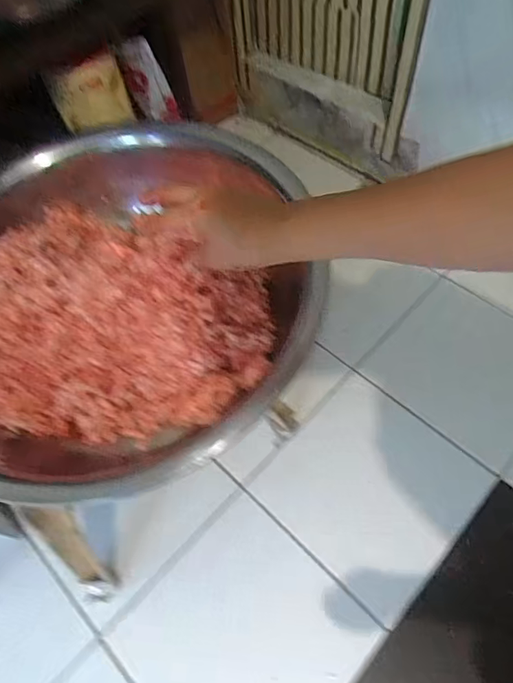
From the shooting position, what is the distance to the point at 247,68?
1.549 metres

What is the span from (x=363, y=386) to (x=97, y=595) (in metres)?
0.747

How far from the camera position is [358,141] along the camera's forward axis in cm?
146.9

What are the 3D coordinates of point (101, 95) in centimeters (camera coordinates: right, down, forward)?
(-28.4, -45.1, 87.2)

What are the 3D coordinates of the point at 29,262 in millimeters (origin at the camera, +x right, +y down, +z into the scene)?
(-333, -116, 700)

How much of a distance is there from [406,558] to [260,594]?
312 millimetres

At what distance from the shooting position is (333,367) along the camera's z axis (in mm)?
1178

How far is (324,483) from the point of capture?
1.086 m

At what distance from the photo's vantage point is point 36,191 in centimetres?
78.9

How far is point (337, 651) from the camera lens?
894 millimetres

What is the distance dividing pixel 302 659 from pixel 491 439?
65.7 centimetres

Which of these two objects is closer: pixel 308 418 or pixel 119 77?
pixel 119 77

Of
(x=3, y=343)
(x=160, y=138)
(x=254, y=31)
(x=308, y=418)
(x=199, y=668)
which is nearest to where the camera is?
(x=3, y=343)

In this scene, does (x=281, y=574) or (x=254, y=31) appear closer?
(x=281, y=574)

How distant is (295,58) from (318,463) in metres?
1.610

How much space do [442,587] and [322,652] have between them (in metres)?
0.270

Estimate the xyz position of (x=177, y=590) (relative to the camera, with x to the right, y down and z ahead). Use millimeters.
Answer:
(-159, 500, 956)

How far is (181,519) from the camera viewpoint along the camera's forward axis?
40.05 inches

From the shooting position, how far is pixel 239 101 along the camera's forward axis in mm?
1753

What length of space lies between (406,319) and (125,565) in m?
0.853

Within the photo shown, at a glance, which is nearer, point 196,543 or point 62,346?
point 62,346

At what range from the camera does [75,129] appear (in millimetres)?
924

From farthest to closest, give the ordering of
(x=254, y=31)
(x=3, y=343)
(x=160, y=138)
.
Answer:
1. (x=254, y=31)
2. (x=160, y=138)
3. (x=3, y=343)
